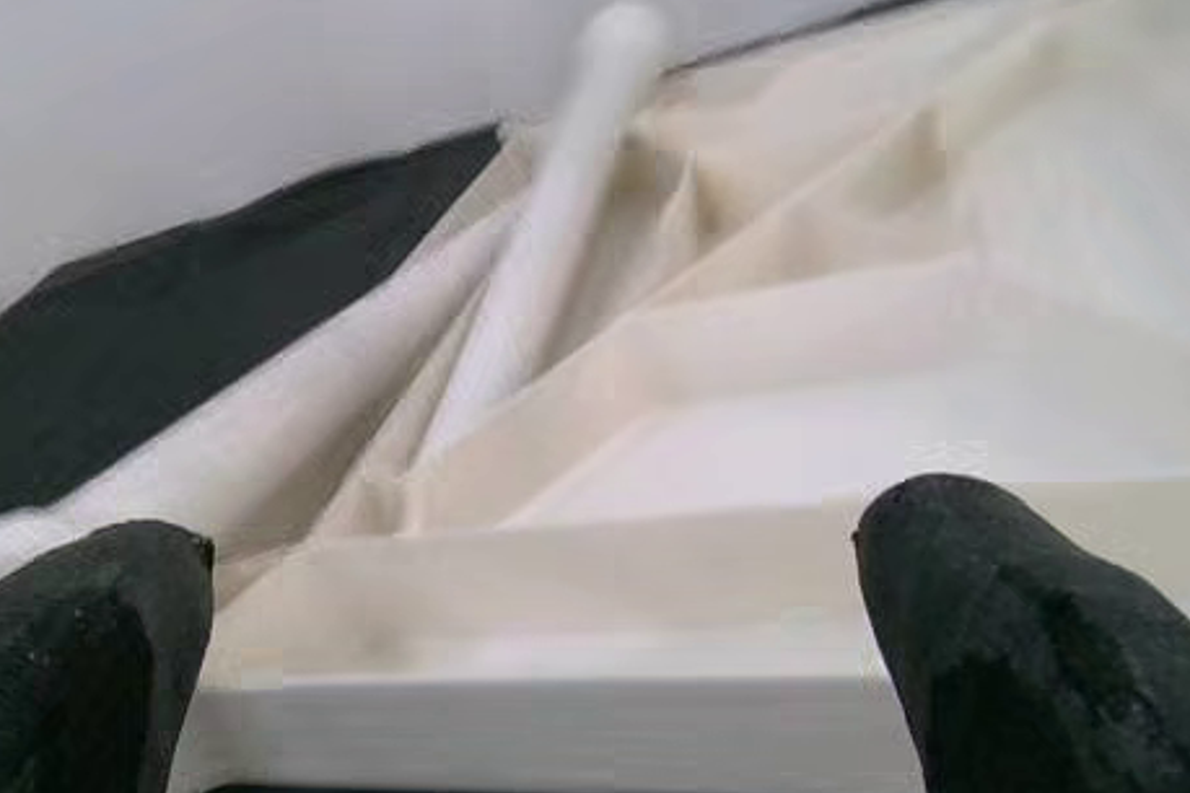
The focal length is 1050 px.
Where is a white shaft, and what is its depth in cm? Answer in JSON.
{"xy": [527, 296], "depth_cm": 31.5}
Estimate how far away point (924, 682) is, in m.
0.09
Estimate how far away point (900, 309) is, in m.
0.26
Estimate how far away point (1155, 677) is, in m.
0.06
